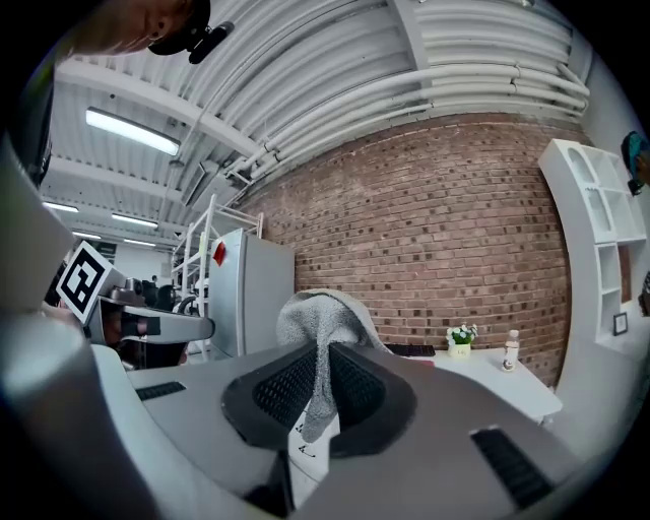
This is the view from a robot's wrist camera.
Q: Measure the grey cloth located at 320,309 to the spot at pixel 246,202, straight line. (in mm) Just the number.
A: 2490
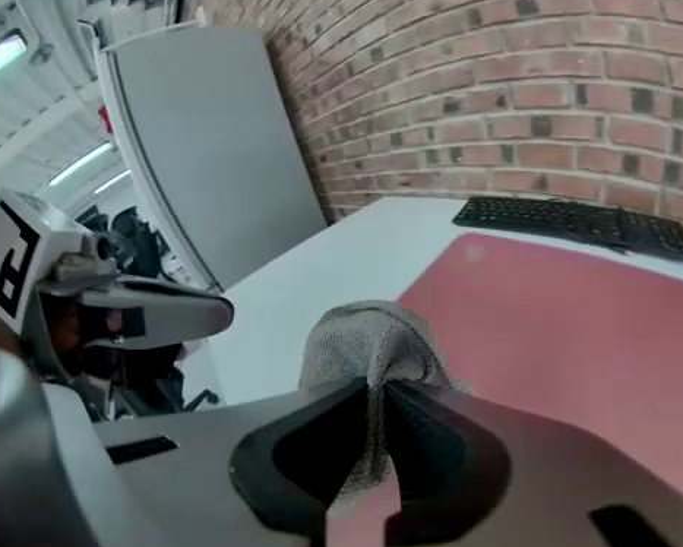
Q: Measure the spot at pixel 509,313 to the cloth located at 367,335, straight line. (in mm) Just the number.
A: 182
